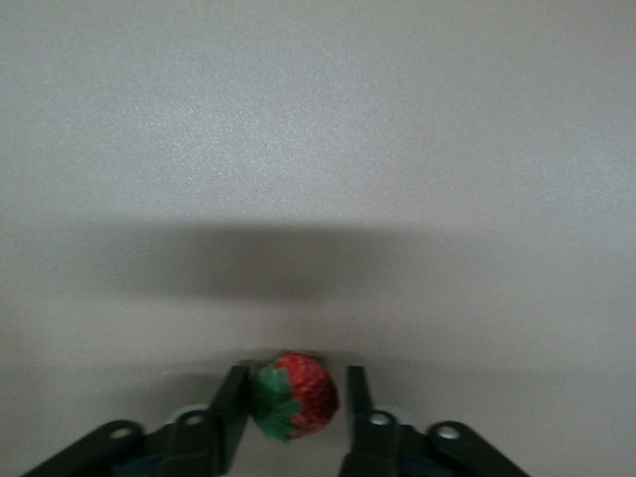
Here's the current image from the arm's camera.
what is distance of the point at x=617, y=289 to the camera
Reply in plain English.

It's about 6.9 in away.

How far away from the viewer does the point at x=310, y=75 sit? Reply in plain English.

It's 5.9 in away.

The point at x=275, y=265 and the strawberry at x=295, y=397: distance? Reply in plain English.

Approximately 2.0 in.

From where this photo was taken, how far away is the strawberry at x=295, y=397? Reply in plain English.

Looks like 5.4 in.

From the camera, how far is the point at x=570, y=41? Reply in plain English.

Close to 6.3 in.

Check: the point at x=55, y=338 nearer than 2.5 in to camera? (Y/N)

N

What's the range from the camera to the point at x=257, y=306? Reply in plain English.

6.2 in from the camera.

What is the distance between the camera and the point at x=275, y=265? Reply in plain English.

Maybe 6.2 in.

